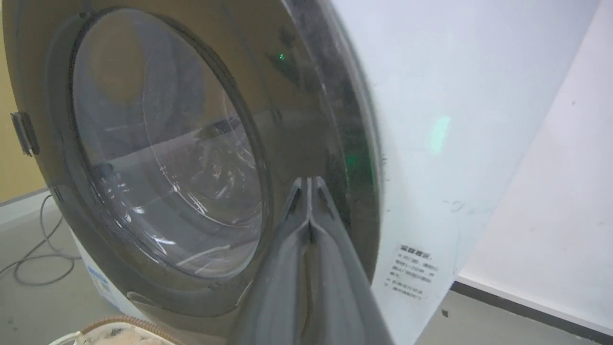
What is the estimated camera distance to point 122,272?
0.337 m

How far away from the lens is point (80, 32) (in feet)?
0.761

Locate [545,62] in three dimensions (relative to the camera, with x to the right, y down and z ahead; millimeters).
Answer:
(120, -55, 109)

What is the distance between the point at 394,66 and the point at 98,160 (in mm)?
402

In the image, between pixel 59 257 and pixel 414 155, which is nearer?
pixel 414 155

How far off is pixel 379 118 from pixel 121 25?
0.862 ft

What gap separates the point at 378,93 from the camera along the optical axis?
147 mm

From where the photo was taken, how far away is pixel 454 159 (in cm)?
14.3

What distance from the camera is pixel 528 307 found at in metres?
0.672

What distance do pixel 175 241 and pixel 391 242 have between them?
29.6 centimetres

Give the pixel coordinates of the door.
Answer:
(168, 143)

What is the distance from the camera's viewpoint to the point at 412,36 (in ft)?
0.421

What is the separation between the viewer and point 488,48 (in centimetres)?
11.7

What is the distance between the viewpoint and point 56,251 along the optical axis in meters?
0.674

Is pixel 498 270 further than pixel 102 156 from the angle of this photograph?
Yes

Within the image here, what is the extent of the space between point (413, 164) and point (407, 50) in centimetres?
7.0

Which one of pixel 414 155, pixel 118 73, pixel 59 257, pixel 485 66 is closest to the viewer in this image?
pixel 485 66

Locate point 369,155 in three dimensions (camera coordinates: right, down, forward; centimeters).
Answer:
(3.9, -1.0, 14.2)
